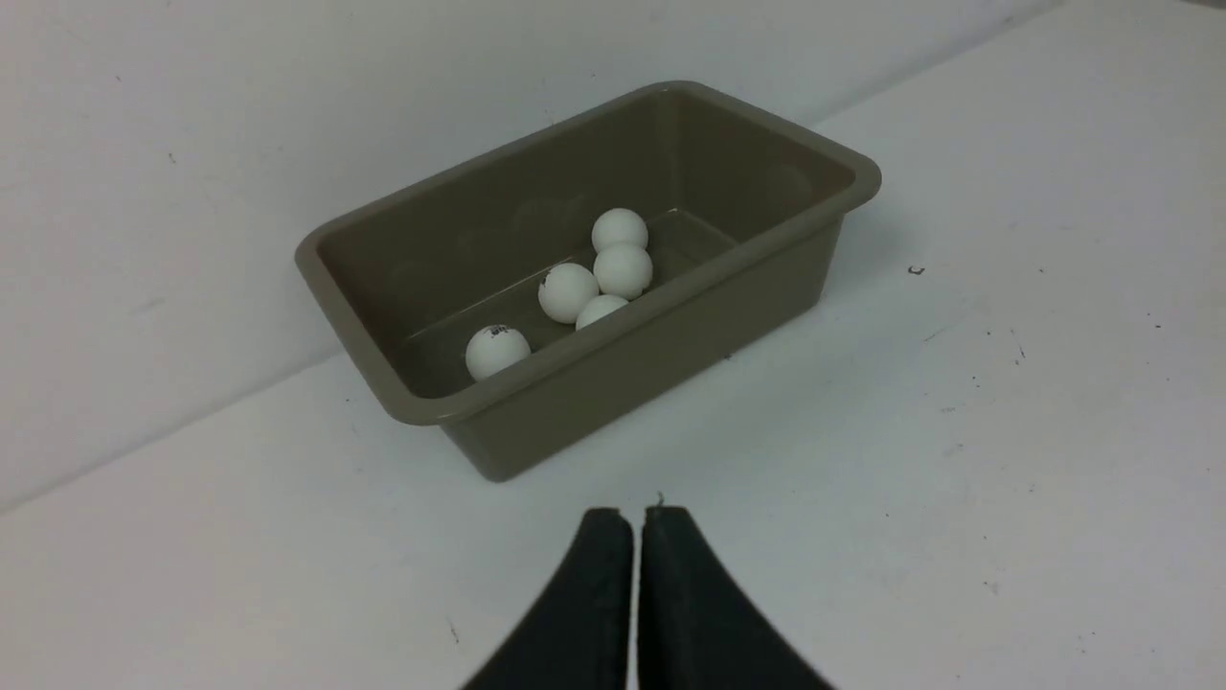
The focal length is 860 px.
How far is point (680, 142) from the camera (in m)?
0.639
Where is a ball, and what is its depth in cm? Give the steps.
Pixel: (568, 288)
Edges: (547, 314), (585, 268)
Apparent size = sqrt((585 - 547)^2 + (314 - 268)^2) = 60 px
True size: about 3.9 cm
Distance from the camera = focal length * true size / apparent size = 860 * 3.9 / 60 = 55.9 cm
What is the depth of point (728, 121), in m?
0.585
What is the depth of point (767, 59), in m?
0.682
